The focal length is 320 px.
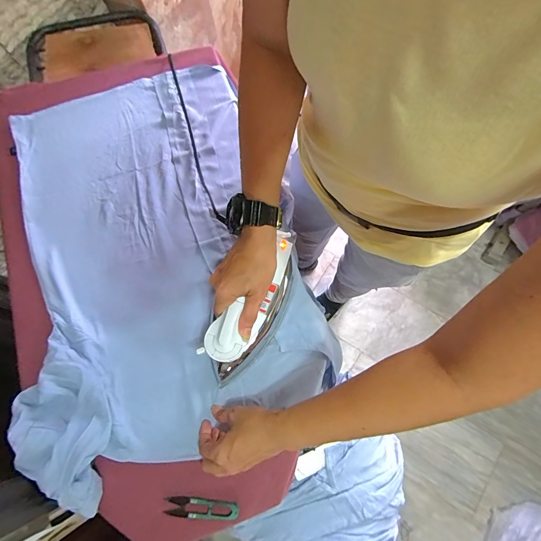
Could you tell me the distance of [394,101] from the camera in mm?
242

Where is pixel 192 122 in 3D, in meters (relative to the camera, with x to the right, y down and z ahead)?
(-0.152, -0.288, 0.634)

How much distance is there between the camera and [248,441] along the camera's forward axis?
40.0cm

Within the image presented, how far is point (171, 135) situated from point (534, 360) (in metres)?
0.640

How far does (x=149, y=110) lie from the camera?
0.645 meters

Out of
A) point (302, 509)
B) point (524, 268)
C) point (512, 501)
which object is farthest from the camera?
point (512, 501)

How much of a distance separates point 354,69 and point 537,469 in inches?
59.34

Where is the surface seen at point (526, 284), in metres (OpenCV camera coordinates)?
(0.174, 0.009, 0.215)

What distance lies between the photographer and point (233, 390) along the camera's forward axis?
1.626ft

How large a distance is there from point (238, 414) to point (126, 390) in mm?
183

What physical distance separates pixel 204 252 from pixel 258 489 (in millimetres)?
368

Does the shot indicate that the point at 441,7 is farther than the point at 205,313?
No

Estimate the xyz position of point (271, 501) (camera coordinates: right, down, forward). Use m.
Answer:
(0.001, 0.325, 0.453)

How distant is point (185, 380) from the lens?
495mm

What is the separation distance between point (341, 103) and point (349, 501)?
0.737m

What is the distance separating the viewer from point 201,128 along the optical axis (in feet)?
2.076

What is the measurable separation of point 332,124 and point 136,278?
397 millimetres

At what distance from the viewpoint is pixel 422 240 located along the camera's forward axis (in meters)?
0.453

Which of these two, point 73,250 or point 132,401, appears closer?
point 132,401

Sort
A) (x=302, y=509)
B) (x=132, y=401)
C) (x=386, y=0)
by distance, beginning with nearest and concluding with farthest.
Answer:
(x=386, y=0)
(x=132, y=401)
(x=302, y=509)

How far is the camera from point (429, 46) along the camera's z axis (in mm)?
201

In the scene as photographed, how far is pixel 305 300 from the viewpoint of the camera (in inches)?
21.39

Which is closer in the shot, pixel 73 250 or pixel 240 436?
pixel 240 436
